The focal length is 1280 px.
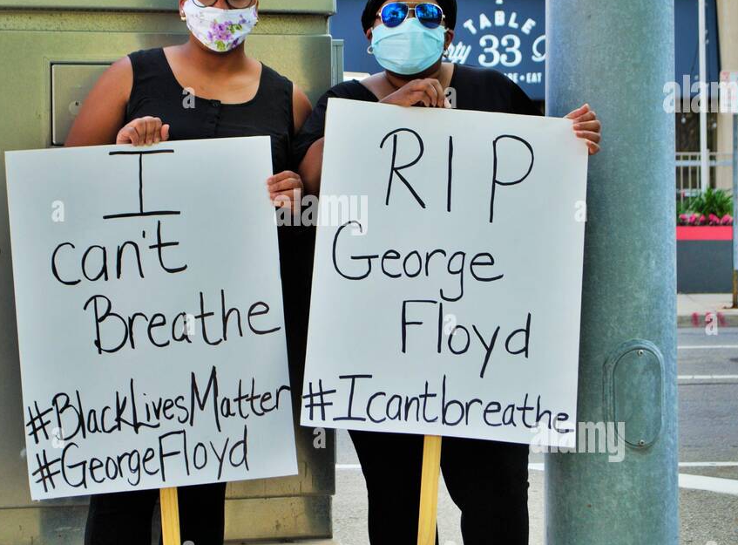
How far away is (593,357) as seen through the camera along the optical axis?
144 inches

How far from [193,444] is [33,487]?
465mm

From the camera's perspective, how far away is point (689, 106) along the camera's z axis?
25.2 m

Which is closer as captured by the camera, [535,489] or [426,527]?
[426,527]

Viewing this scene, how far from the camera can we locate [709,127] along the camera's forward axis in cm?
2594

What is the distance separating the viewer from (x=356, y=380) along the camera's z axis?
3.58 meters

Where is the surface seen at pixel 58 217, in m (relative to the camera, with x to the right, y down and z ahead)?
(-0.87, -0.15, 3.55)

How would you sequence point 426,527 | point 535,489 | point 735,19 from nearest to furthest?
point 426,527 < point 535,489 < point 735,19

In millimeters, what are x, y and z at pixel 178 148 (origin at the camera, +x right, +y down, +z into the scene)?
(-532, -345, 3552)

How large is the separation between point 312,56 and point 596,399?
4.78 feet

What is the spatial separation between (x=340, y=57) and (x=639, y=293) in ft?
4.50

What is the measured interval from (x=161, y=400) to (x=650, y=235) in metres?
1.46

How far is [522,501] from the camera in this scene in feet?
11.8

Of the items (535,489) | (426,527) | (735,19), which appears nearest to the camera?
(426,527)

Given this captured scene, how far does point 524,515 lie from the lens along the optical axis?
3587 mm

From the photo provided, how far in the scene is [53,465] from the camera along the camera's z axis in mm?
3570

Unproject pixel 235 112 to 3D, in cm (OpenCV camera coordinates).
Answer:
(-38, -46, 367)

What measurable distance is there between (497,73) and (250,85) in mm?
726

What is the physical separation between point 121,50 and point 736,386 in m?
7.79

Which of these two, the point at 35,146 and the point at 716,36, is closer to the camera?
the point at 35,146

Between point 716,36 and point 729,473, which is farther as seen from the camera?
point 716,36

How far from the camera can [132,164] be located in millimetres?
3542

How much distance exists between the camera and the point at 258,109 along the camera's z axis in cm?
369
